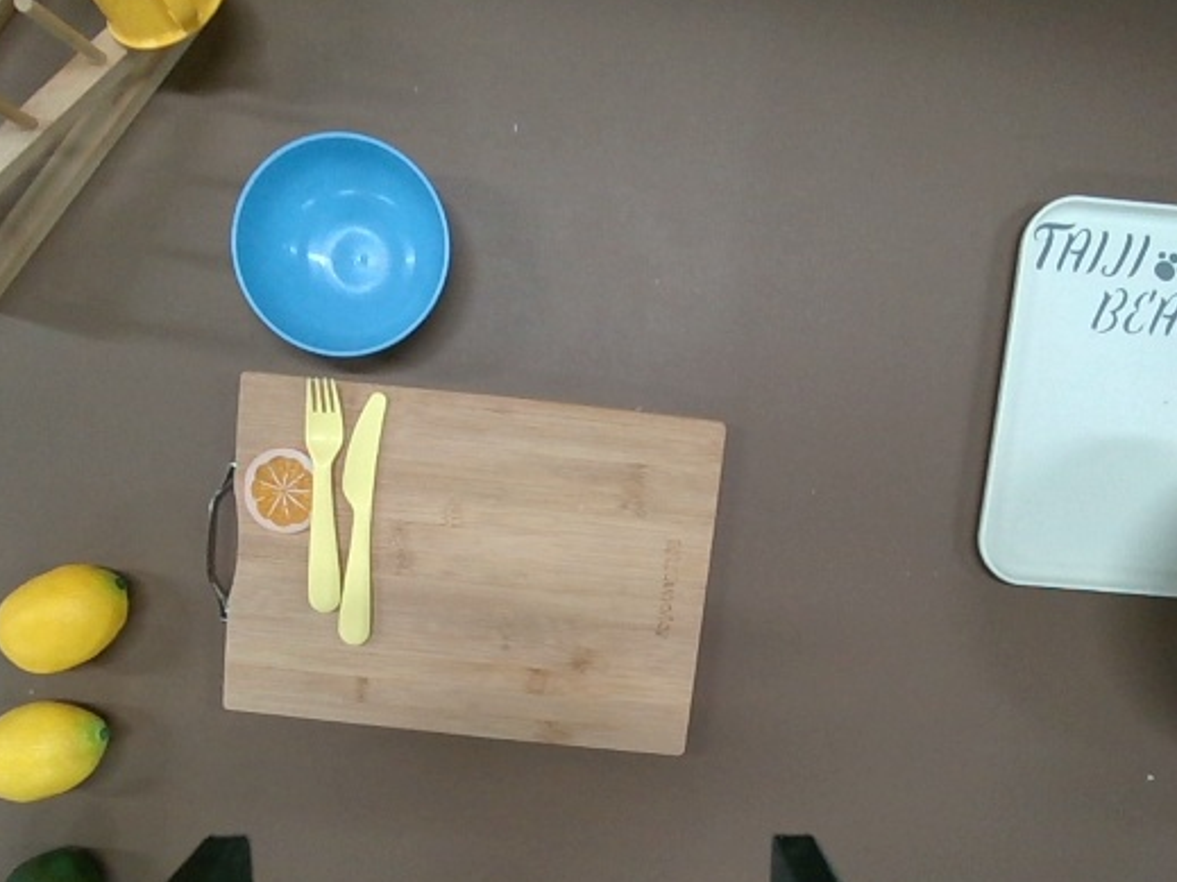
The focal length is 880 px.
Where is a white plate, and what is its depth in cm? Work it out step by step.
Position in the image: (1139, 445)
Edges: (1125, 591), (1160, 205)
Apparent span = sqrt((1160 - 1125)^2 + (591 - 205)^2) = 388 px
Physical span ≈ 26.5 cm
Distance from the camera = focal length * physical span / apparent span = 880 * 26.5 / 388 = 60.1 cm
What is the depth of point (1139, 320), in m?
0.597
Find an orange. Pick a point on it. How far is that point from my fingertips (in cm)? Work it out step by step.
Where the fingertips would meet: pixel (514, 854), depth ≈ 16.4 cm
Orange: pixel (277, 477), depth ≈ 59.5 cm
Forward = object depth - fingertip depth = 59.5 - 16.4 = 43.1 cm
Right of the fingertips ≈ -18.7 cm
Down from the fingertips ≈ -9.3 cm
Total distance = sqrt(forward^2 + right^2 + down^2) = sqrt(43.1^2 + (-18.7)^2 + (-9.3)^2) = 47.9 cm
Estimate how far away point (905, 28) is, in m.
0.575
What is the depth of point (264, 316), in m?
0.545
